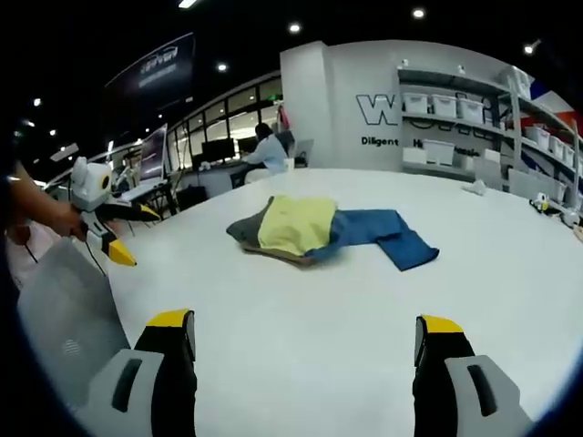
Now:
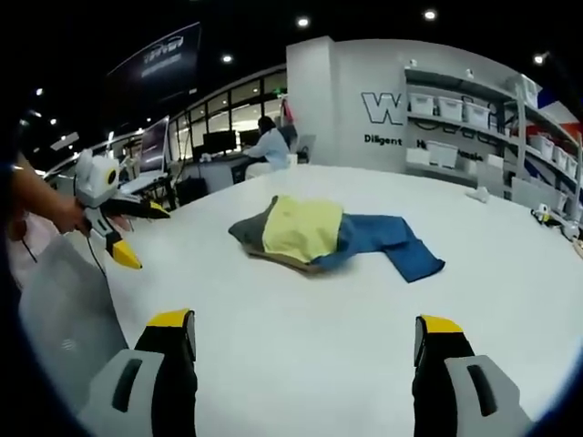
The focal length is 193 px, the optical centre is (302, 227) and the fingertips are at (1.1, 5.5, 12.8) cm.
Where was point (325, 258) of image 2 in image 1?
[318, 250]
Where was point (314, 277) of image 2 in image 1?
[308, 268]
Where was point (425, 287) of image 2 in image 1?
[419, 275]
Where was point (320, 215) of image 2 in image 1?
[313, 211]
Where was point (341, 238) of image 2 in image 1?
[333, 231]
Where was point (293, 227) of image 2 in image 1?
[288, 223]
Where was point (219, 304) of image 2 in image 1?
[216, 298]
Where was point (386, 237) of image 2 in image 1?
[379, 229]
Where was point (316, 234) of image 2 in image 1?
[310, 229]
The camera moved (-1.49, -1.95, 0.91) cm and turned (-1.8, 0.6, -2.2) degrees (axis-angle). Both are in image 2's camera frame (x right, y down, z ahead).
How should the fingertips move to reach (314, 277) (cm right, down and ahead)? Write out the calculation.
In image 1: (308, 268)
Lens distortion: small
Without the rotation = (308, 268) rotated by (1.8, -0.6, 2.2) degrees = (304, 262)
Shift in y = 262 - 277 = -15 px
Pixels from centre = 262 - 227 = 35 px
Depth = (focal length * move down - pixels from centre * move ahead) / shift = (193 * (-1.95) - 35 * 0.91) / (-15) = (-376.35 - 31.85) / (-15) = -408.2 / (-15) = 27.2 cm
Right of the camera = (x - centre x) * depth / focal length = (314 - 302) * 27.2 / 193 = 1.7 cm
Down from the camera = (y - centre y) * depth / focal length = (277 - 227) * 27.2 / 193 = 7.0 cm
Offset = (right, down, depth) - fingertips = (1.7, 7.0, 27.2) - (1.1, 5.5, 12.8) = (0.6, 1.5, 14.4) cm
Between the fingers? no
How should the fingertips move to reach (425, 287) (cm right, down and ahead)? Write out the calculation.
In image 1: (419, 275)
Lens distortion: too large to triangulate
Estimated depth ~ 23.1 cm
Right of the camera ~ 18.1 cm
Down from the camera ~ 8.7 cm
Offset = (right, down, depth) - fingertips = (18.1, 8.7, 23.1) - (1.1, 5.5, 12.8) = (17.0, 3.2, 10.3) cm
Between the fingers? no
